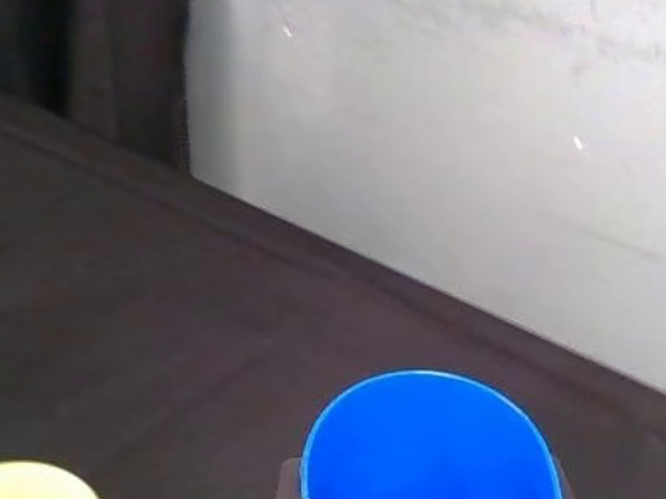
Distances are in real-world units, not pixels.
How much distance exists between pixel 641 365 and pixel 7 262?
1.962 ft

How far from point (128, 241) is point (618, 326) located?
19.30 inches

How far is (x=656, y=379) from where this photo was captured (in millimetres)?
680

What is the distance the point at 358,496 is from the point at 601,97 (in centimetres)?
54.1

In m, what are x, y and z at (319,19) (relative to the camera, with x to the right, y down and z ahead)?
(-0.015, -0.274, 0.818)

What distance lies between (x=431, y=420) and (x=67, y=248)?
0.42 m

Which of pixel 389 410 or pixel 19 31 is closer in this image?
pixel 389 410

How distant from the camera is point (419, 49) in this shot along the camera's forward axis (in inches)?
29.05

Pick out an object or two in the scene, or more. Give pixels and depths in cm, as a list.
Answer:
- blue cup (425, 496): 18.5 cm

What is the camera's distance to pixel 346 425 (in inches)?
6.84

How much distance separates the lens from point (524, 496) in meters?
0.16

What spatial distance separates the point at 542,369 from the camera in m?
0.42

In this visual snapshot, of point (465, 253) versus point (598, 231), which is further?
point (465, 253)

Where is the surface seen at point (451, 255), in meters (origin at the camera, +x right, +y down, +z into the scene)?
(0.143, 0.007, 0.808)

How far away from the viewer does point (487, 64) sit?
0.69 m

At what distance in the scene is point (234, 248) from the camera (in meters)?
0.54

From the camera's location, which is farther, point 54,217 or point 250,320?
point 54,217

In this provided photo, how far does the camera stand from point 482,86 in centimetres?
70.1
